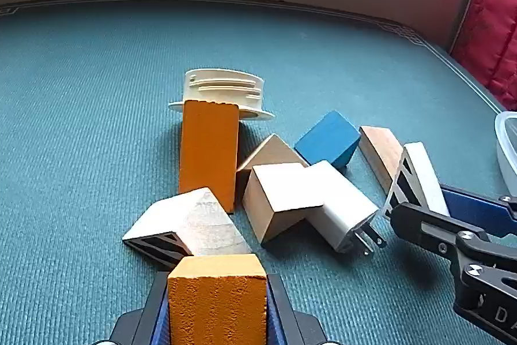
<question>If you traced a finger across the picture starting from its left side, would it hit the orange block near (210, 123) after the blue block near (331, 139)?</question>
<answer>No.</answer>
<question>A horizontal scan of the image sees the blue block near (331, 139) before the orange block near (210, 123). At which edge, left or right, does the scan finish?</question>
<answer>Left.</answer>
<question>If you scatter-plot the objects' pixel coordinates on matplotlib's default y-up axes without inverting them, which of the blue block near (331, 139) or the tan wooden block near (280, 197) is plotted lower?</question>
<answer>The blue block.</answer>
